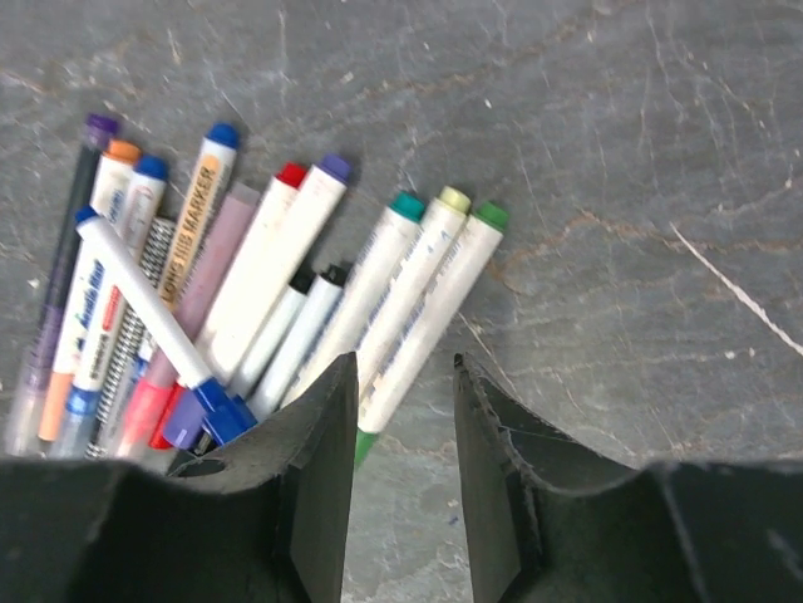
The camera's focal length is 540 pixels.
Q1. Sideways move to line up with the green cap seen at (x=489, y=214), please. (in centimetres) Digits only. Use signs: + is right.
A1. 2.9

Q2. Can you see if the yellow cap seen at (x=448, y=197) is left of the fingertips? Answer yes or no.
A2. no

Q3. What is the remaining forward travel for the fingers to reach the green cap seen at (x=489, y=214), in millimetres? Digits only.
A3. 61

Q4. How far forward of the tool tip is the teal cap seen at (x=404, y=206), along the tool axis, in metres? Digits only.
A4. 0.062

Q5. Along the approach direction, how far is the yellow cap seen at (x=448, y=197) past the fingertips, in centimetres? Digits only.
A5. 6.4

